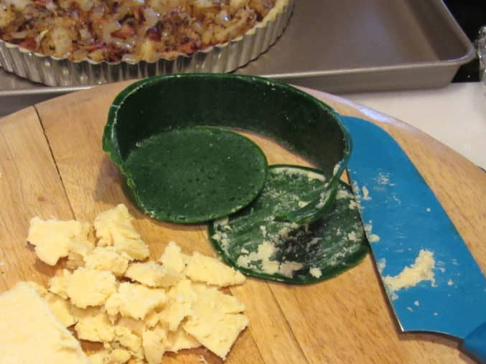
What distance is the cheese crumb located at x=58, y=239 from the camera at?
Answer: Approximately 296 millimetres.
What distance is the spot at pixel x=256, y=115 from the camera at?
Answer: Approximately 340 millimetres.
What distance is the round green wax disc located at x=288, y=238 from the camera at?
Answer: Approximately 311 millimetres.
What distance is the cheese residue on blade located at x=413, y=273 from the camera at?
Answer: Approximately 290 millimetres.
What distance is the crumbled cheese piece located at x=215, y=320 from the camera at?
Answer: Approximately 281 millimetres.
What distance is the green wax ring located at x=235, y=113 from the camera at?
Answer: Approximately 342 millimetres.
